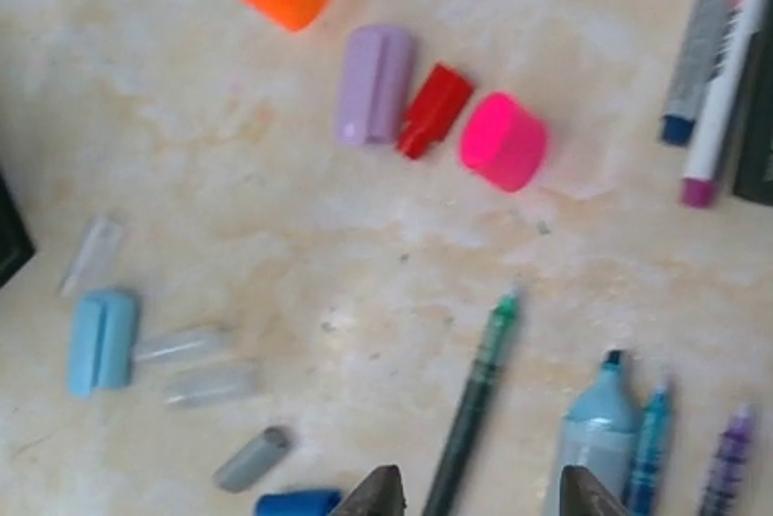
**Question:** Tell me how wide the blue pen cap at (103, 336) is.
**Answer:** 0.023 m.

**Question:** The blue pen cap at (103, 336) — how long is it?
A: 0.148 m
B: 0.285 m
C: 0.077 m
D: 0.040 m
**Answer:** D

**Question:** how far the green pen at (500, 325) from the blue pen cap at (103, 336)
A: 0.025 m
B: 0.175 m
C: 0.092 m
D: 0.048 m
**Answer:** B

